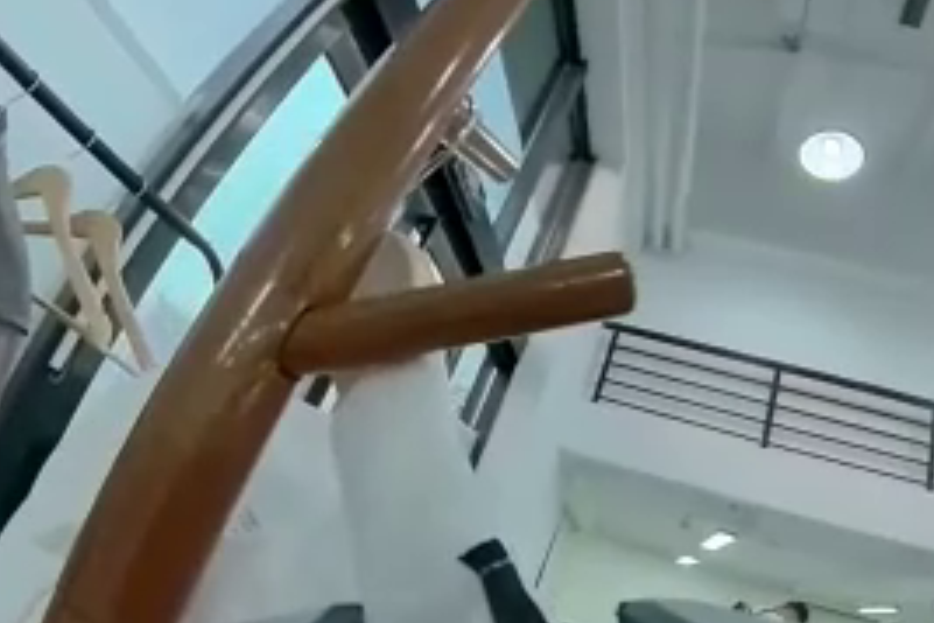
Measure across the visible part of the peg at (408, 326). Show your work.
Physical span ~ 9.1 cm
Edge pixels: (280, 352), (633, 281)
Span in pixels = sqrt((633 - 280)**2 + (352 - 281)**2) = 360 px
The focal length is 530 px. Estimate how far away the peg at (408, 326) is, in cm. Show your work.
Distance from the camera = focal length * physical span / span in pixels = 530 * 9.1 / 360 = 13.4 cm
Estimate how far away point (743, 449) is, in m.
4.190
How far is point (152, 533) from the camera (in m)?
0.108
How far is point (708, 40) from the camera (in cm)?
354.1
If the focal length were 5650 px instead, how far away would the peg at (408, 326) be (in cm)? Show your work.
Distance from the camera = focal length * physical span / span in pixels = 5650 * 9.1 / 360 = 142.8 cm
